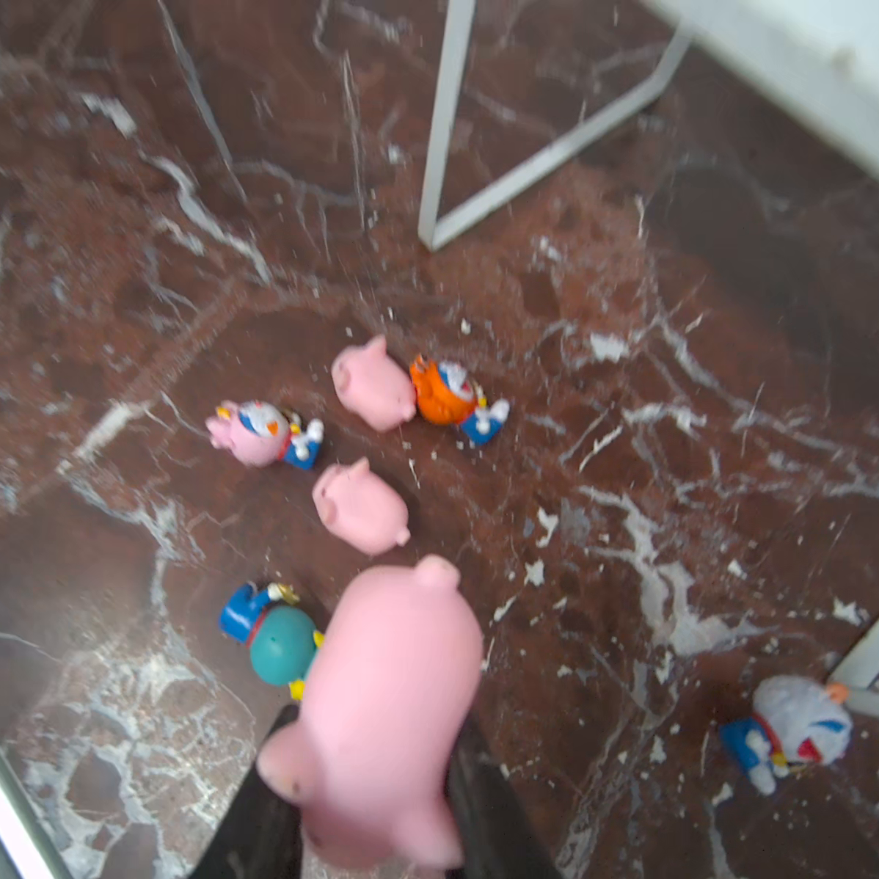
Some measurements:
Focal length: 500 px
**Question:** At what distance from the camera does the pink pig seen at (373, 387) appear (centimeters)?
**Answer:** Estimated at 24.0 cm.

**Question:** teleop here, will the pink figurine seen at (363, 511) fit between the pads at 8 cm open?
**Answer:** Yes.

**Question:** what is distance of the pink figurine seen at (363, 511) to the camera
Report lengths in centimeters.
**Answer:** Maybe 22.1 cm.

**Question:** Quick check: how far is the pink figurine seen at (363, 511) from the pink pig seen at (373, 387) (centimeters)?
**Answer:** Looks like 5.7 cm.

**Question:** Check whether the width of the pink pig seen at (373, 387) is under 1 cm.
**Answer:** No.

